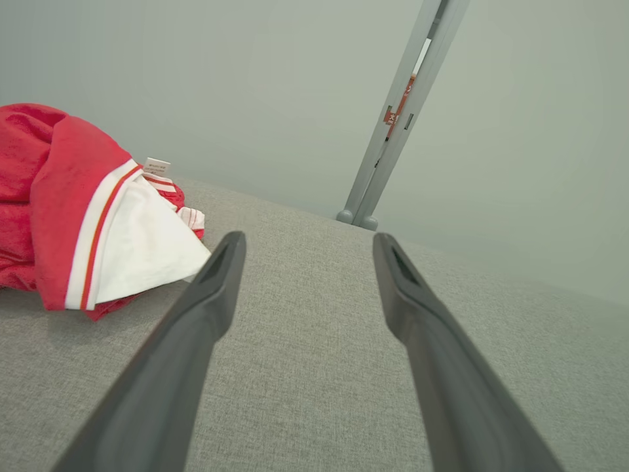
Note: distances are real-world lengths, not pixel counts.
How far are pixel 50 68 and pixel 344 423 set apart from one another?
0.849 meters

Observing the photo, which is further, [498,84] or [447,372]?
[498,84]

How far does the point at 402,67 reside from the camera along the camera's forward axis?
2.079ft

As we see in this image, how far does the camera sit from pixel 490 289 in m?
0.428

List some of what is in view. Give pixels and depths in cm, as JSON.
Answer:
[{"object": "garment", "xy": [31, 209], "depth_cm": 19.0}]

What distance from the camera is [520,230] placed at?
2.711 ft

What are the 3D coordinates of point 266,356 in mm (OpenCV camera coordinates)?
(-36, 91, 243)

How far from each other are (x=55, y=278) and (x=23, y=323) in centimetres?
6.1

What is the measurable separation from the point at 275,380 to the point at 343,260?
17.6cm

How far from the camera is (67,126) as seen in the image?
225mm

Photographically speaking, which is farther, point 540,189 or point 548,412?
point 540,189

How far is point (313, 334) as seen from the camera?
0.273 metres

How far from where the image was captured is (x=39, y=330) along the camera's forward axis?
208mm

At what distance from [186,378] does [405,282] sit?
0.185ft

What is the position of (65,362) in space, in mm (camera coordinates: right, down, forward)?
(-162, 82, 197)

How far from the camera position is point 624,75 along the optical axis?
0.633 metres

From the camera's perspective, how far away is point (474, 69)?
63.2 cm

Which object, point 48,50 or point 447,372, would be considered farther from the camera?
point 48,50
